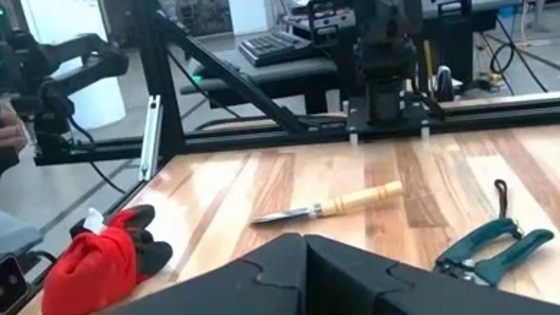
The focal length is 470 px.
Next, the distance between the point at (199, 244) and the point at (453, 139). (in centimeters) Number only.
41.4
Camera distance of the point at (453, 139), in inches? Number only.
27.7
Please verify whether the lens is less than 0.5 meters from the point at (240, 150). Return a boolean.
False
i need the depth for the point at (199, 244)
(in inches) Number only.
19.8
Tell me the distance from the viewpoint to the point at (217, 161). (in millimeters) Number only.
757
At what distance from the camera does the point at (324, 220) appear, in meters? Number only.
0.516
